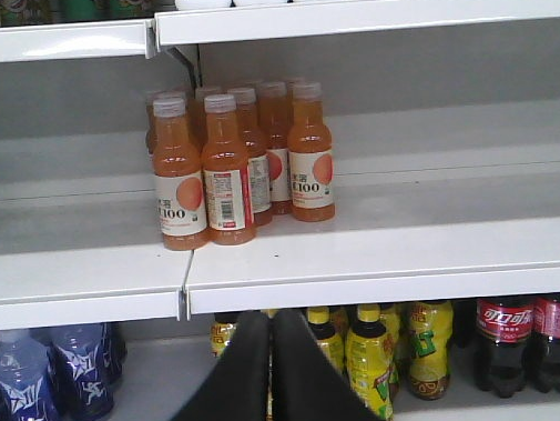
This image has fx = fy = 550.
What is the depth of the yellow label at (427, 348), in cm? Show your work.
Physical span ≈ 5.3 cm
Edges: (411, 348), (447, 350)
Apparent span = sqrt((447 - 411)^2 + (350 - 348)^2) = 36 px
Depth = focal length * physical span / apparent span = 550 * 5.3 / 36 = 81.0 cm
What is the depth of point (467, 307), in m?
0.882
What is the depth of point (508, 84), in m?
0.900
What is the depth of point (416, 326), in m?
0.825
